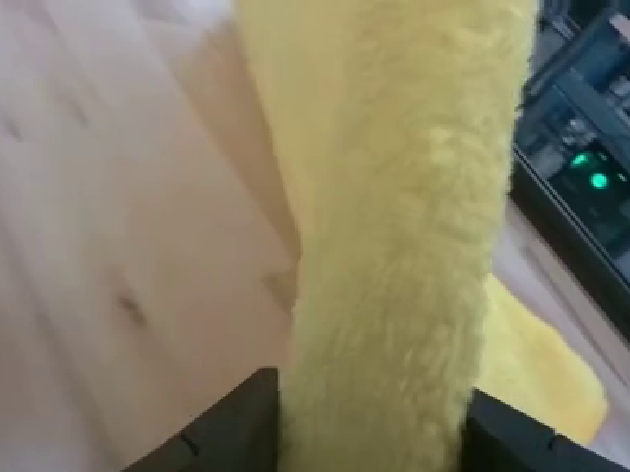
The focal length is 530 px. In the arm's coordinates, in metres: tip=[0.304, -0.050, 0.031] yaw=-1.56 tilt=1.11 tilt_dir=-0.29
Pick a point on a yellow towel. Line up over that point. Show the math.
Yellow towel: at (378, 440)
Spot straight below the gripper: (348, 386)
Error right in the picture: about -0.007 m, ignoring height (the point only appears right of the landing spot because of the viewpoint)
Error up in the picture: about -0.020 m
Picture right, in the arm's axes = (cos(yaw), sin(yaw)) = (cos(-1.56), sin(-1.56)) = (0.011, -1.000)
Picture up, in the arm's axes = (-sin(yaw), cos(yaw)) = (1.000, 0.011)
Move = error right * picture right + error up * picture up = -0.007 * (0.011, -1.000) + (-0.020) * (1.000, 0.011) = (-0.020, 0.007) m
Goal = tip + move = (0.304, -0.050) + (-0.020, 0.007) = (0.284, -0.043) m
Distance to move = sqrt((-0.020)^2 + 0.007^2) = 0.021 m
Lined up before the move (within 0.02 m)? 0.021 >= 0.02, so no
